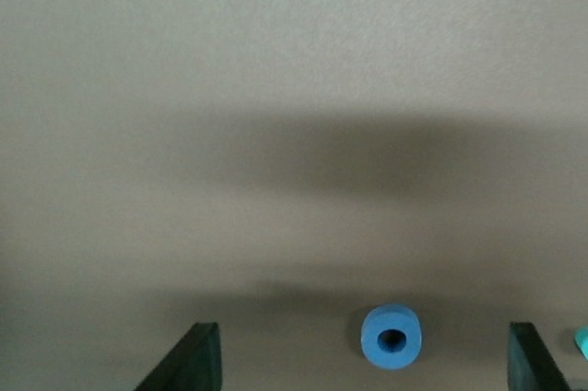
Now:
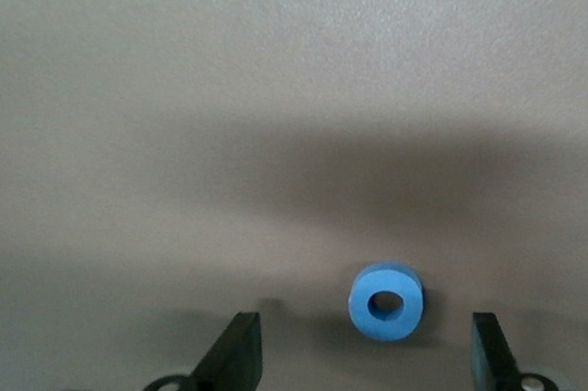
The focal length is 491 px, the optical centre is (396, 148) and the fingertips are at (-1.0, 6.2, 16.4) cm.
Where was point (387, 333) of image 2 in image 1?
[394, 362]
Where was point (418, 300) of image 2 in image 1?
[417, 334]
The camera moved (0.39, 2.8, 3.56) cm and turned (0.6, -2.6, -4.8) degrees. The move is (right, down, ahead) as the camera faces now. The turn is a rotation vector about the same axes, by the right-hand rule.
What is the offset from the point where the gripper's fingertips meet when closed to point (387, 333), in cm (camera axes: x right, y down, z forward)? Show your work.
In image 1: (394, 362)
Lens distortion: small
Corrected for the turn = (394, 362) rotated by (-0.6, 2.6, 4.8) degrees = (398, 368)
Shift in y = 368 - 333 = 35 px
Pixels from centre = 368 - 148 = 220 px
Depth = (focal length * move down - pixels from centre * move ahead) / shift = (491 * 2.8 - 220 * 3.56) / 35 = (1374.8 - 783.2) / 35 = 591.6 / 35 = 16.9 cm
Right of the camera = (x - centre x) * depth / focal length = (387 - 396) * 16.9 / 491 = -0.3 cm
Down from the camera = (y - centre y) * depth / focal length = (333 - 148) * 16.9 / 491 = 6.4 cm
From the fingertips = (right, down, depth) - fingertips = (-0.3, 6.4, 16.9) - (-1.0, 6.2, 16.4) = (0.7, 0.2, 0.5) cm
Between the fingers? yes
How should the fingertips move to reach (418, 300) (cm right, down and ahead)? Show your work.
In image 1: (417, 334)
Lens distortion: small
Corrected for the turn = (417, 334) rotated by (-0.6, 2.6, 4.8) degrees = (424, 342)
Shift in y = 342 - 300 = 42 px
Pixels from centre = 342 - 148 = 194 px
Depth = (focal length * move down - pixels from centre * move ahead) / shift = (491 * 2.8 - 194 * 3.56) / 42 = (1374.8 - 690.64) / 42 = 684.16 / 42 = 16.3 cm
Right of the camera = (x - centre x) * depth / focal length = (418 - 396) * 16.3 / 491 = 0.7 cm
Down from the camera = (y - centre y) * depth / focal length = (300 - 148) * 16.3 / 491 = 5.0 cm
From the fingertips = (right, down, depth) - fingertips = (0.7, 5.0, 16.3) - (-1.0, 6.2, 16.4) = (1.7, -1.2, -0.1) cm
Between the fingers? maybe
